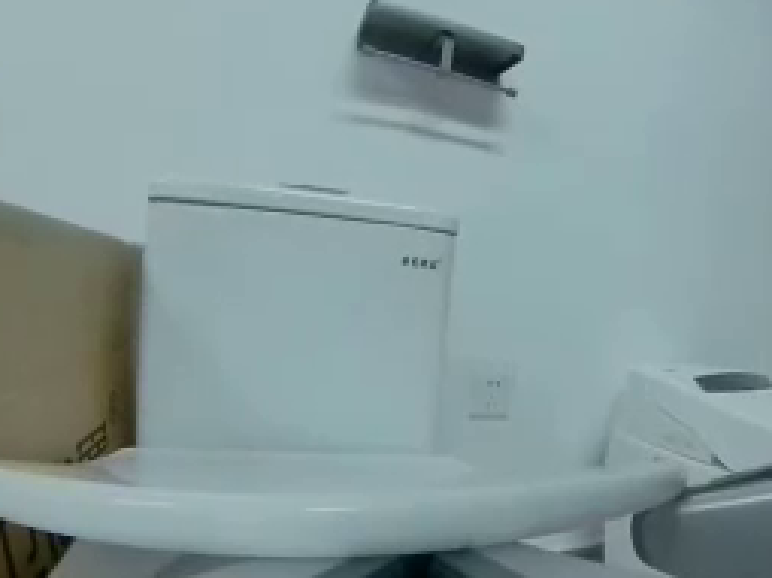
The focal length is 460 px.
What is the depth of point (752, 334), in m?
1.078
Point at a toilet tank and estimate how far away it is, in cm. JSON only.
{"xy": [298, 310], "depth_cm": 48.4}
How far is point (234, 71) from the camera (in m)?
0.683
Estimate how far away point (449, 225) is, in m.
0.536
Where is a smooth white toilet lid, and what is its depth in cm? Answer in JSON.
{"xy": [155, 497], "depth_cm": 8.8}
